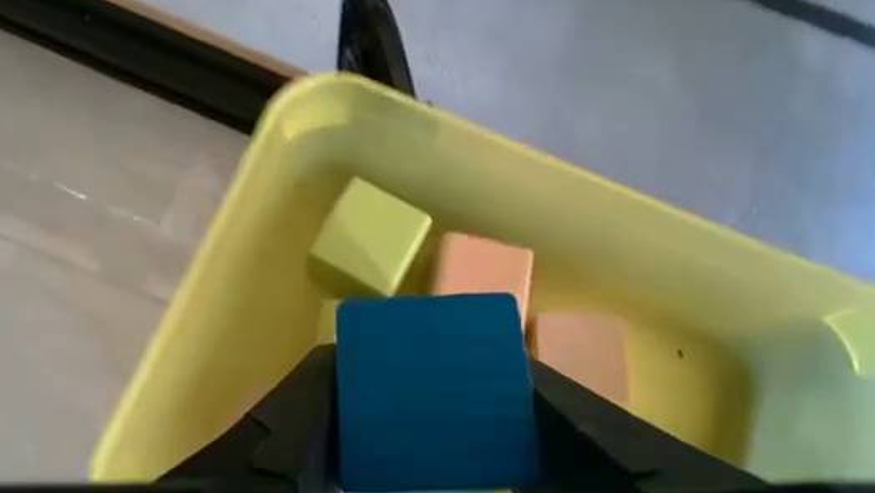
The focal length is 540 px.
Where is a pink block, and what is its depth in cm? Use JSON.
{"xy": [485, 264], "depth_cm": 16.6}
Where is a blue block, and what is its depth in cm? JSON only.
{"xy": [436, 410], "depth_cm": 8.0}
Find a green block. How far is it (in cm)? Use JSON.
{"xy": [373, 231], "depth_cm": 16.8}
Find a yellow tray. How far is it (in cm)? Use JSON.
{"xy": [763, 335], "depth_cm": 17.3}
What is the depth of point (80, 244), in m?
0.192
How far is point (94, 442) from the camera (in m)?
0.177
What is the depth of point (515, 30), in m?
1.238
